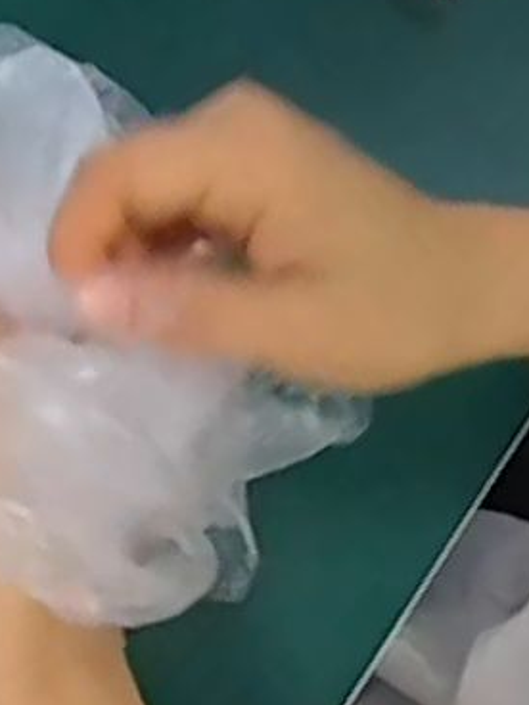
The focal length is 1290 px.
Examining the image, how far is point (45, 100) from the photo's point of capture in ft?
1.058

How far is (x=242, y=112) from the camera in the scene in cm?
28.9

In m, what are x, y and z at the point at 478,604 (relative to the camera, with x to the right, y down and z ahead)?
(0.083, 0.098, 0.511)

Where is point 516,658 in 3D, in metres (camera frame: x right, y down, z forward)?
(0.070, 0.085, 0.366)

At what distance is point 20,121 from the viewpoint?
0.317 metres

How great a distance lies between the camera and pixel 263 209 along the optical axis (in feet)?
0.918

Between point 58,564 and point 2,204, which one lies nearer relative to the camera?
point 58,564

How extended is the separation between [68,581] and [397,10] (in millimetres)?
313

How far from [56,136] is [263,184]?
0.068 m

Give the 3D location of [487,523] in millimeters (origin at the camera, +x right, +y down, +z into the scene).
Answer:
(92, 70, 538)

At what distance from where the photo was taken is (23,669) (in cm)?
31.1

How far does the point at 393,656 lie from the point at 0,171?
261 mm

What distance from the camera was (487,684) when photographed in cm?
37.1

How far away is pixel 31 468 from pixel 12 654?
0.220 feet

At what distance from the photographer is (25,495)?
0.265 m

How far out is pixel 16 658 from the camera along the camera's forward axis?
31.1 cm

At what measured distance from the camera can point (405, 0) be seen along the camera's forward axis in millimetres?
501

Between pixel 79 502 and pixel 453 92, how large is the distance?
0.997 feet

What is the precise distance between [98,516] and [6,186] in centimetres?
9.0
